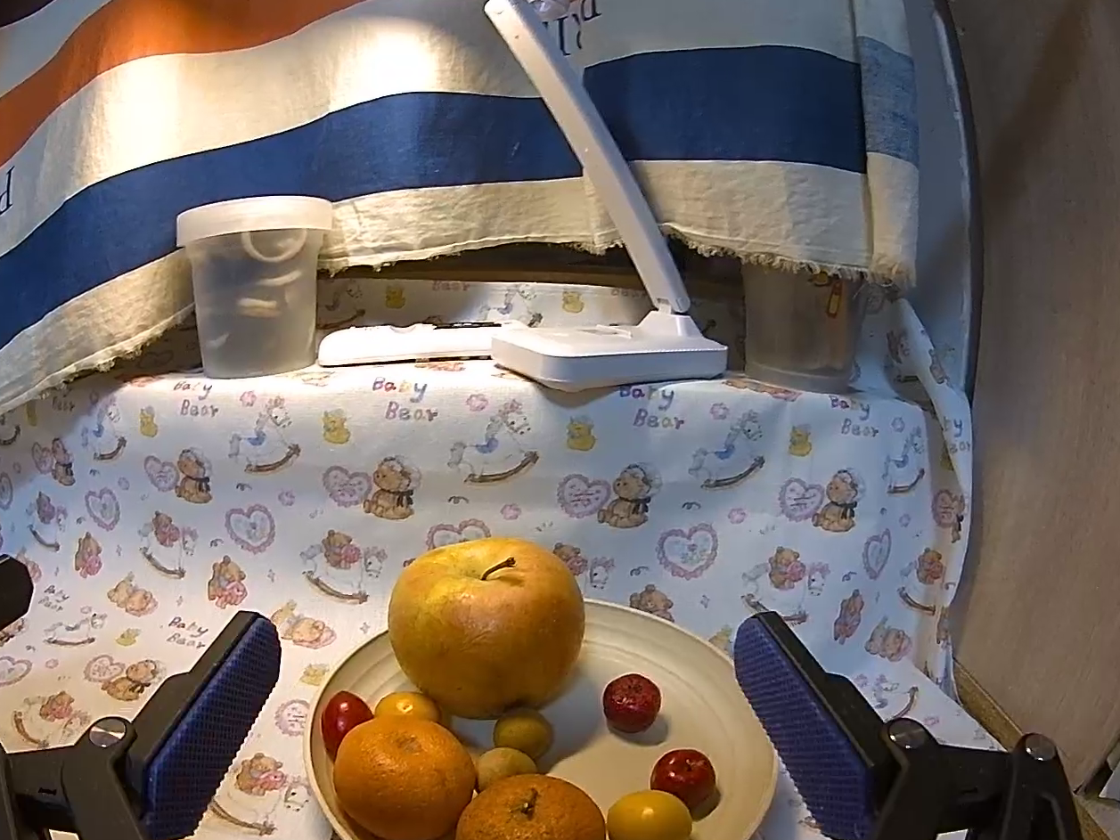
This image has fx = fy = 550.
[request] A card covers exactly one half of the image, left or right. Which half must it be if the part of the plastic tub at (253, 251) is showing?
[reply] right
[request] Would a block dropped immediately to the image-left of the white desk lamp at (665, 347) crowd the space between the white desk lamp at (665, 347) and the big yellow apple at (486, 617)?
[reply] yes
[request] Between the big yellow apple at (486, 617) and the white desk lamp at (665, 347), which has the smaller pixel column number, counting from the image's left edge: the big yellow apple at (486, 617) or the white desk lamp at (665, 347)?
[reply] the big yellow apple
